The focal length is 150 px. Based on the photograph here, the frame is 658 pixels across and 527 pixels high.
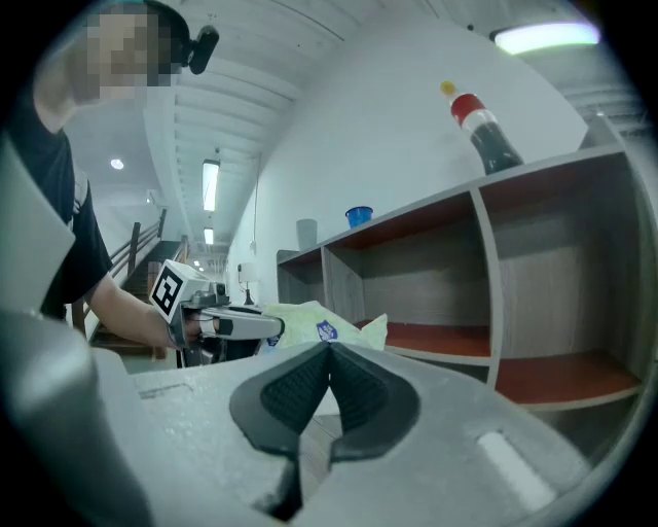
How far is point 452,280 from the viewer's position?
0.850ft

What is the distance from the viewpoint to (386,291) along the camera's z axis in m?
0.379

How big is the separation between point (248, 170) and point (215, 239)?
105.41 inches

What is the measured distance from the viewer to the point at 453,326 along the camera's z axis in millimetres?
247

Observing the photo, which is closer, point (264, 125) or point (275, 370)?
point (275, 370)

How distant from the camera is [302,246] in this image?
1.688 feet

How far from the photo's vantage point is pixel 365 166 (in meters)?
0.434

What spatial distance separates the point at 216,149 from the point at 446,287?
2500 millimetres

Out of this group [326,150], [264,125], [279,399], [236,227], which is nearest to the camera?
[279,399]

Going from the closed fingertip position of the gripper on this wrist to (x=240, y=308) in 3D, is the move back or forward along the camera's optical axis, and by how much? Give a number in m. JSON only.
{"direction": "forward", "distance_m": 0.105}

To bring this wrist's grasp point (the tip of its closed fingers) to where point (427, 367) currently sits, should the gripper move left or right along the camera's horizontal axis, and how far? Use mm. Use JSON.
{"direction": "right", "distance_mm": 54}

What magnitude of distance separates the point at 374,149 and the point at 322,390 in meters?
0.558

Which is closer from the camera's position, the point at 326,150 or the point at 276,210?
the point at 326,150

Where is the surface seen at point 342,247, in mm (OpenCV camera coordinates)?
(33, -43, 403)

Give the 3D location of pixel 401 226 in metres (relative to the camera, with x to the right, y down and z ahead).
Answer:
(0.135, -0.070, 0.275)

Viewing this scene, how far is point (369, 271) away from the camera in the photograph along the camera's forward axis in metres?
0.421

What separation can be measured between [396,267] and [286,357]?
0.339m

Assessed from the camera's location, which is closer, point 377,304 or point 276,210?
point 377,304

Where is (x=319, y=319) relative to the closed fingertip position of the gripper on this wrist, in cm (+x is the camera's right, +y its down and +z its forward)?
(-0.5, 0.8, 5.8)

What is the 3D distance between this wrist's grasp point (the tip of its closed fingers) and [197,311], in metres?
0.172

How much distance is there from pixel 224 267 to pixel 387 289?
528.8 cm

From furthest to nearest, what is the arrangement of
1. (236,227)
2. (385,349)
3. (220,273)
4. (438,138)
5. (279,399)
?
(220,273)
(236,227)
(438,138)
(385,349)
(279,399)

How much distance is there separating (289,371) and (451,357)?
0.209 metres

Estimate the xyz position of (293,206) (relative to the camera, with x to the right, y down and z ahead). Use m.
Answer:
(-0.202, -0.315, 0.807)

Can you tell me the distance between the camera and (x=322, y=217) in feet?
1.966

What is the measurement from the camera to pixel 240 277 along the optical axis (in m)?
1.167

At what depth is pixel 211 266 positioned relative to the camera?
13.484 feet
